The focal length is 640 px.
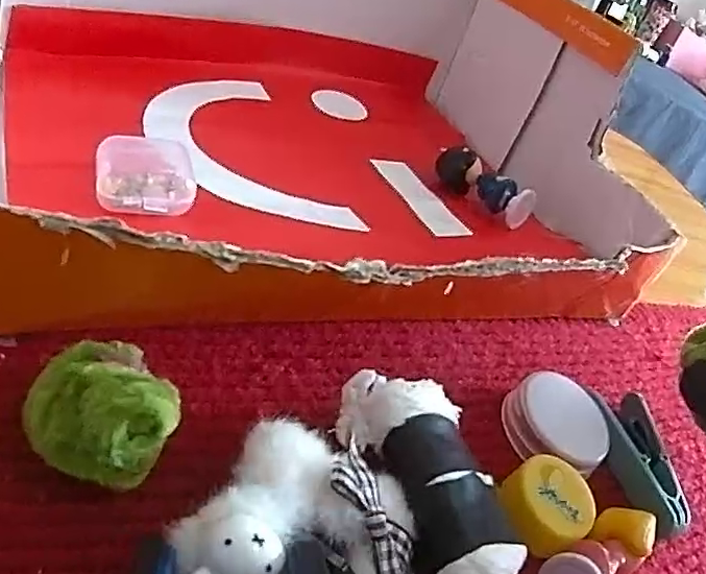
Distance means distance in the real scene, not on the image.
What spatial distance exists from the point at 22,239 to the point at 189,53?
22.5cm

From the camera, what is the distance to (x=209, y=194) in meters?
0.237

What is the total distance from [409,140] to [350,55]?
0.069m

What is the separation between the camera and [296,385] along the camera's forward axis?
181 mm

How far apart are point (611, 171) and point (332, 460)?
0.777 ft

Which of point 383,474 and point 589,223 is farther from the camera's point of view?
point 589,223

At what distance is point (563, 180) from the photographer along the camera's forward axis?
0.329 m

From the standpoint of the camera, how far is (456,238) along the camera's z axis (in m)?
0.277

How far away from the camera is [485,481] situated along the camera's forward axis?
0.155 m

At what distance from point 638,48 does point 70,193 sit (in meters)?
0.265

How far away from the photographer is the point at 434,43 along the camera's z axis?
38.8 centimetres

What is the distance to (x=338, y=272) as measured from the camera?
161 mm

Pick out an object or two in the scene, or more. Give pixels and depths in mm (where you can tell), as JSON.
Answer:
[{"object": "clear plastic case", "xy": [147, 176]}, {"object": "yellow round cap", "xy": [546, 505], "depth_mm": 168}, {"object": "small white fluffy rabbit plush", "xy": [241, 563], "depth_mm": 108}, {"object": "pale round lid", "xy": [562, 422], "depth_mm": 201}, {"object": "black-and-white plush roll", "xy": [447, 500], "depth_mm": 143}]

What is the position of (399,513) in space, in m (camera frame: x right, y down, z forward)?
(0.011, 0.049, 0.135)

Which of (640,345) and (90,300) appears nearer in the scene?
(90,300)

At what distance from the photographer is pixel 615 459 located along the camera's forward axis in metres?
0.209

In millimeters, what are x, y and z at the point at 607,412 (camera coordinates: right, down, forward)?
(93, 41, 215)

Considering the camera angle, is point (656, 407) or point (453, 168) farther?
point (453, 168)
